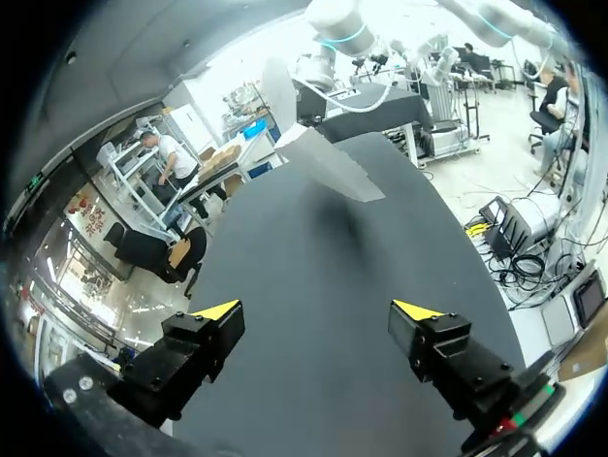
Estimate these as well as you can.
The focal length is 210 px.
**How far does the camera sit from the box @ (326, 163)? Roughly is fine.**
About 9 inches from the camera.

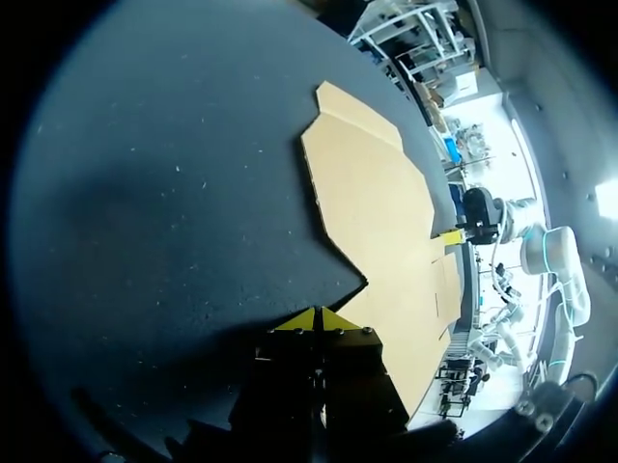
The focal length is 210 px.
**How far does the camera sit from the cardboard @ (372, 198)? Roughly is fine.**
About 7 inches from the camera.

